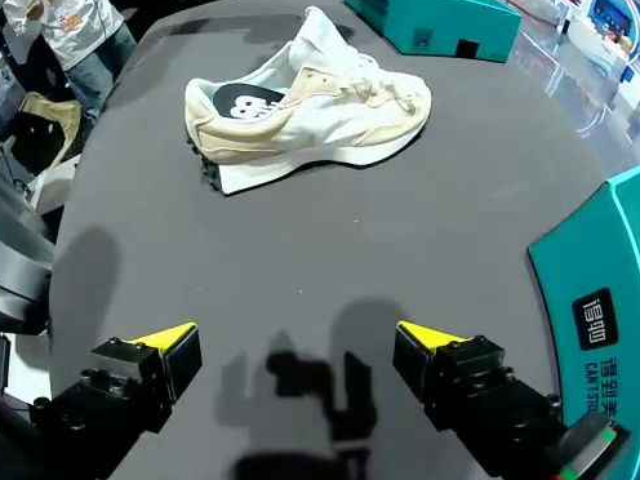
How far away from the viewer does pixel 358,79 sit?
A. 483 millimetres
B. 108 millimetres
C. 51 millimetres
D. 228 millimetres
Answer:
D.
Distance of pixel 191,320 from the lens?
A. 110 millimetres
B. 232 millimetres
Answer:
B.
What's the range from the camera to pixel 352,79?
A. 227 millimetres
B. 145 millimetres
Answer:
A.
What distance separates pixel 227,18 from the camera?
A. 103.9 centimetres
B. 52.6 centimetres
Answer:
B.
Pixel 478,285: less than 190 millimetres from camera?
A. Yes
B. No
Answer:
B.
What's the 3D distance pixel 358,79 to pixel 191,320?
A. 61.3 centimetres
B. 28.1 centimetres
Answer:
B.
